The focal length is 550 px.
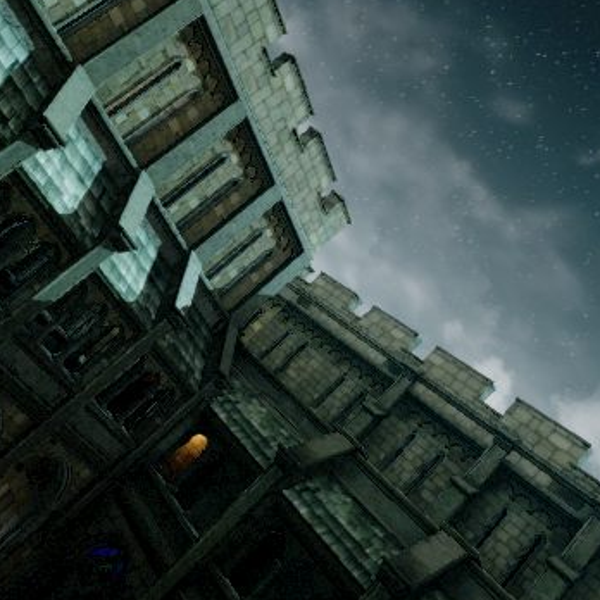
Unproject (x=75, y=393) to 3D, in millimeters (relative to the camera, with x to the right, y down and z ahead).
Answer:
(-5837, 2370, 14031)

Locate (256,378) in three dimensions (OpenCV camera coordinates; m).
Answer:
(-1.64, 2.49, 19.31)

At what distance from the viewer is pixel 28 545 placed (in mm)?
15578

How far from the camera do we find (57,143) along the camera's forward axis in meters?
10.1

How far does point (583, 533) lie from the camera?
17.4 metres

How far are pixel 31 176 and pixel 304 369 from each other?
14513 millimetres

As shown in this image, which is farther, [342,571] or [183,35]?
[342,571]

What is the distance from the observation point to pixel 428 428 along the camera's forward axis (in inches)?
802

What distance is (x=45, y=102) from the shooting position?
10689mm

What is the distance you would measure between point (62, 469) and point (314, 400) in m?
9.57

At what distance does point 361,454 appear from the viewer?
16.9 meters

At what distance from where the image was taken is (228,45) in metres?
13.4

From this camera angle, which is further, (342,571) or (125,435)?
(125,435)

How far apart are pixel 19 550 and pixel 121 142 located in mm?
11581

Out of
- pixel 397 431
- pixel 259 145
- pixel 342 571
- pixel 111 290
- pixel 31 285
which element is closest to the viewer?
pixel 31 285

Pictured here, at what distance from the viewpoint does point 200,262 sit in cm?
1643

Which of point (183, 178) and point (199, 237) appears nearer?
point (183, 178)

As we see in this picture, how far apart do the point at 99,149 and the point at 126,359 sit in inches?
221

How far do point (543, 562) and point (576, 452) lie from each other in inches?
126

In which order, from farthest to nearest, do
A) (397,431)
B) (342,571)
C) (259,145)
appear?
(397,431), (259,145), (342,571)

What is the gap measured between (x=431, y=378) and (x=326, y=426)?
528cm

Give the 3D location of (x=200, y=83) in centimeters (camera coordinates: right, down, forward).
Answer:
(-263, -575, 1369)

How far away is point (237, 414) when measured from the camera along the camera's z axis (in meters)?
17.4
